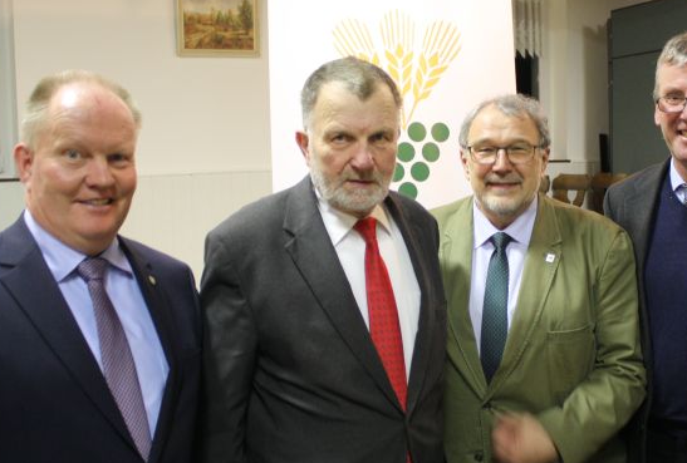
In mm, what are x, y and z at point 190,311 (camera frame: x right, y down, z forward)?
(-298, 158, 1611)

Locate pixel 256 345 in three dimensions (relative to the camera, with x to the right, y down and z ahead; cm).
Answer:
(-17, 22, 161)

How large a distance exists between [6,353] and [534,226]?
3.83 feet

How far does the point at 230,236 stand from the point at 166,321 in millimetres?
208

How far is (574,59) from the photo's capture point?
24.2ft

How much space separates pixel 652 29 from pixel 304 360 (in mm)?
6017

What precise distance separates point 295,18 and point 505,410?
1530 mm

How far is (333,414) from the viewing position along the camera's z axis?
5.18ft

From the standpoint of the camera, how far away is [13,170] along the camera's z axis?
209 inches

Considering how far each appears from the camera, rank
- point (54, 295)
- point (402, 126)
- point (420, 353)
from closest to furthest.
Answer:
point (54, 295) → point (420, 353) → point (402, 126)

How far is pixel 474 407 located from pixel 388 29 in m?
1.51

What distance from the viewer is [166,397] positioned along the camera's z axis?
1.46 m

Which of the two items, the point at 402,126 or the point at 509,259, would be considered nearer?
the point at 509,259

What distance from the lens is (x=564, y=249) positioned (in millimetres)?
1881

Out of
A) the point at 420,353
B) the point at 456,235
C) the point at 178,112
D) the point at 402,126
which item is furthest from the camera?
the point at 178,112

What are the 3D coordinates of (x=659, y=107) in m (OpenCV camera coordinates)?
(0.80, -0.31, 2.00)

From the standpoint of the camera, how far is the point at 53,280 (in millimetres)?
1389

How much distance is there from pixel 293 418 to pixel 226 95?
4.15 metres

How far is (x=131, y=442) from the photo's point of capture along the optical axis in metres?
1.39

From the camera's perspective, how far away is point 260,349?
1.62 meters

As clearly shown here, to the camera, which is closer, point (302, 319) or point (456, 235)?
point (302, 319)

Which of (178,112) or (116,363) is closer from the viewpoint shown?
(116,363)

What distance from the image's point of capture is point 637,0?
7.65 metres
